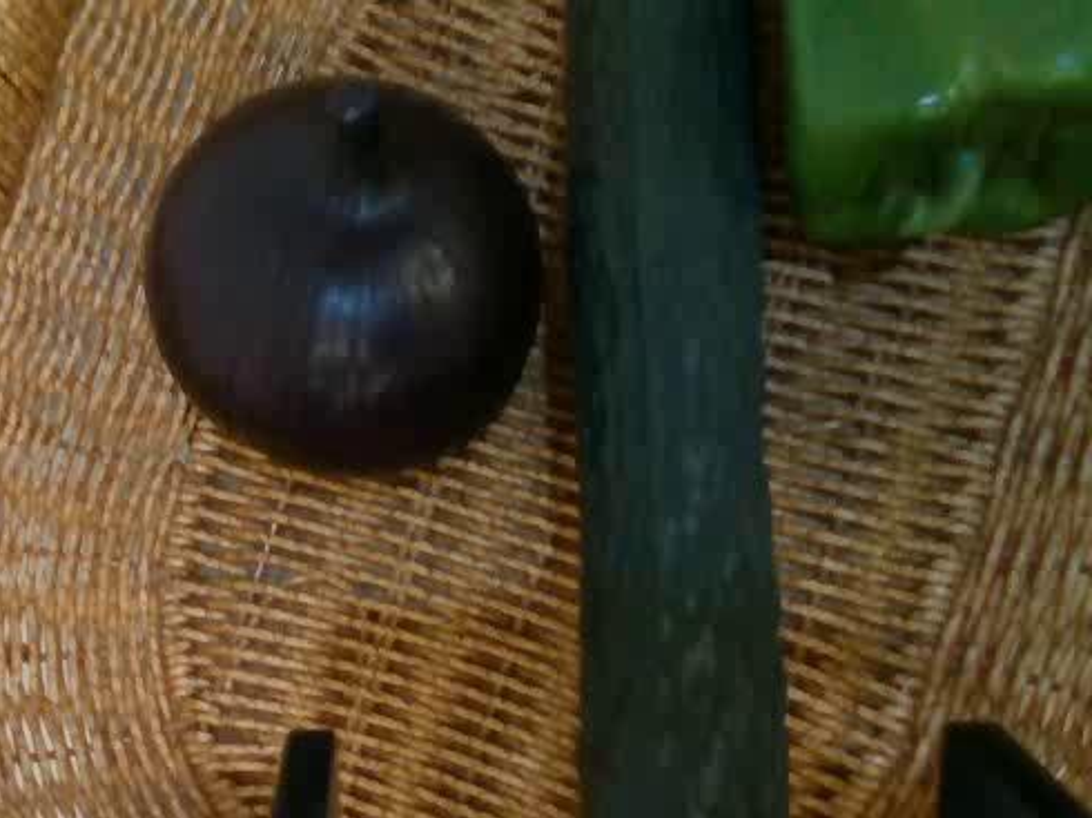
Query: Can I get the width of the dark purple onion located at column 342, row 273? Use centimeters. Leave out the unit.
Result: 7.9
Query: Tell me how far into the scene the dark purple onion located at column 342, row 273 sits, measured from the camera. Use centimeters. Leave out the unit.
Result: 24.9
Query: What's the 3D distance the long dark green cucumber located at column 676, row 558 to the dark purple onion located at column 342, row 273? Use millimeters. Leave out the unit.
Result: 80
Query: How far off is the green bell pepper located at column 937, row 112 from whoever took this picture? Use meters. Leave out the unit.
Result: 0.232
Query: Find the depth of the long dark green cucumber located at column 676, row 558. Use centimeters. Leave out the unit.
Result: 24.1
